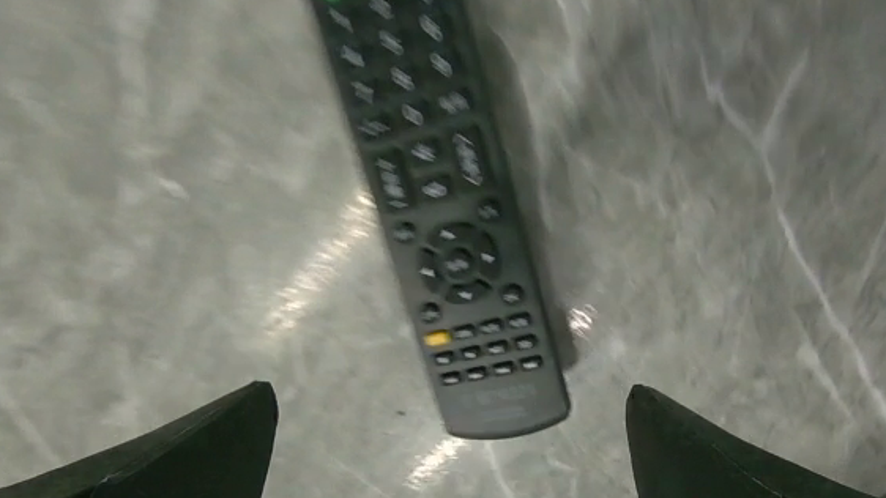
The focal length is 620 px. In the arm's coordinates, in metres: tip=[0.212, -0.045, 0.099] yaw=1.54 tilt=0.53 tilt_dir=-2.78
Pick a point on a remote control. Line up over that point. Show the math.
Remote control: at (387, 0)
Spot straight below the gripper: (499, 304)
Gap right in the image ≈ -0.036 m
Gap up in the image ≈ 0.092 m
Image right, in the arm's axes = (cos(yaw), sin(yaw)) = (cos(1.54), sin(1.54)) = (0.031, 1.000)
Image up, in the arm's axes = (-sin(yaw), cos(yaw)) = (-1.000, 0.031)
Move = gap right × image right + gap up × image up = -0.036 × (0.031, 1.000) + 0.092 × (-1.000, 0.031) = (-0.093, -0.033) m
Goal = tip + move = (0.212, -0.045) + (-0.093, -0.033) = (0.119, -0.078) m
Length of the move = √((-0.093)² + (-0.033)²) = 0.099 m
Lined up already (within 0.02 m)? 0.099 ≥ 0.02, so no
